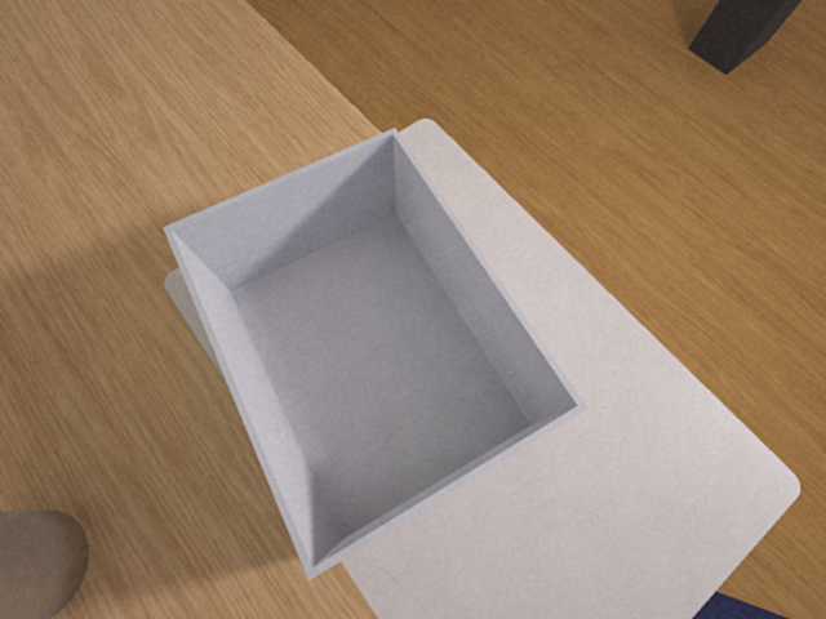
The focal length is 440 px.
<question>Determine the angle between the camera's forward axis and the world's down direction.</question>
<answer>About 21°.</answer>
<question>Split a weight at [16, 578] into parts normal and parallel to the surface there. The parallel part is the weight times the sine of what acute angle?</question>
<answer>About 88°.</answer>
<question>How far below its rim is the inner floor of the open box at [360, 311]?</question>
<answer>About 122 millimeters.</answer>
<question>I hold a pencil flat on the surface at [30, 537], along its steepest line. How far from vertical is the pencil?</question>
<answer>About 2°.</answer>
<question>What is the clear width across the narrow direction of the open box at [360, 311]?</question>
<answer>About 194 millimeters.</answer>
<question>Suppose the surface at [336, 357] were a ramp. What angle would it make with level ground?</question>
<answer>About 0°.</answer>
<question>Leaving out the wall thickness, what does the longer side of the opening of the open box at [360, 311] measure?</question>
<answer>About 261 millimeters.</answer>
